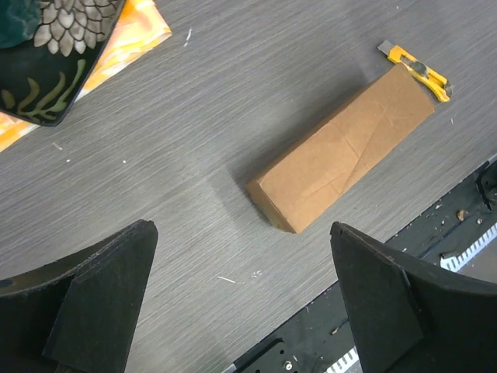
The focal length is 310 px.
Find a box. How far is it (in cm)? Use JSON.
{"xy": [303, 183], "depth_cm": 32.1}
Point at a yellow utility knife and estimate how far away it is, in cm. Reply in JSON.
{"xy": [430, 78], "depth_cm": 45.2}
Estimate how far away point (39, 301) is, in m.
0.065
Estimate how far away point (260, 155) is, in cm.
38.6
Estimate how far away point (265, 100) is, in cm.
38.3
